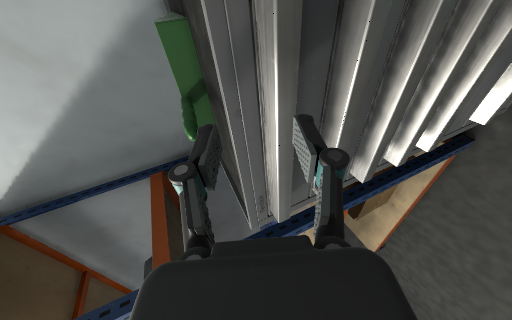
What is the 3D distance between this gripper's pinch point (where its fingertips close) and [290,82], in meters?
0.077

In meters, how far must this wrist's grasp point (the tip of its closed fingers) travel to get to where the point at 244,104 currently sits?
0.086

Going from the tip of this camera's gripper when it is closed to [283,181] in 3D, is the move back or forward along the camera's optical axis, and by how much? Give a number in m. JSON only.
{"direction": "forward", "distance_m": 0.127}

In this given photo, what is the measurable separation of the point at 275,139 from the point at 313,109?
80 mm

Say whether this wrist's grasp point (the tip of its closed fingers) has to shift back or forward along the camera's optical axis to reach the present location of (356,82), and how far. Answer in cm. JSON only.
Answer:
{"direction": "forward", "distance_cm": 7.3}

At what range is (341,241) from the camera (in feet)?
0.219

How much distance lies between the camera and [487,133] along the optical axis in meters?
0.642

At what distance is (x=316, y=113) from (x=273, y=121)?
88 mm

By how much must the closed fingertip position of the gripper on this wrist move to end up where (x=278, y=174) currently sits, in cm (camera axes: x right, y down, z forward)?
(2.9, 3.1, 11.4)

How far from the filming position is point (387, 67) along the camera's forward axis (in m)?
0.261

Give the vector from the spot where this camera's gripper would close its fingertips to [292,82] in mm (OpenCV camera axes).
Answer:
(33, -59, 40)

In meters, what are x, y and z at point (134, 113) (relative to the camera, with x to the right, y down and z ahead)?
(-0.376, -0.144, 0.589)

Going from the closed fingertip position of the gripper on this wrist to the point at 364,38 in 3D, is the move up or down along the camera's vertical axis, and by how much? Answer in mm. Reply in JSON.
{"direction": "up", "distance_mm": 103}

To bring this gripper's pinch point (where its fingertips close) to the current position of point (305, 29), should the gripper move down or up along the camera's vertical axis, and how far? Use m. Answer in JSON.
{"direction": "up", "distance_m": 0.115}

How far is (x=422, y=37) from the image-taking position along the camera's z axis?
215mm

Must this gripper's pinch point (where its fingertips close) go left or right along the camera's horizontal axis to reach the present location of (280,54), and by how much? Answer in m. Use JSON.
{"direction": "right", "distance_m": 0.020}

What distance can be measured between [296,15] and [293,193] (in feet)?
0.914

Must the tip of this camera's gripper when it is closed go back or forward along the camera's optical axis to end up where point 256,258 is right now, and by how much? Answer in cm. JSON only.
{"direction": "back", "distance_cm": 8.1}

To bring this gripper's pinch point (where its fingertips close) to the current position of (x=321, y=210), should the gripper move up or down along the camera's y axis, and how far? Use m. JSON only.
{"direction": "down", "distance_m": 0.033}

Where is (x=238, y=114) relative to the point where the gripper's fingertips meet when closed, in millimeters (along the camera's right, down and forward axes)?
(-20, -38, 75)
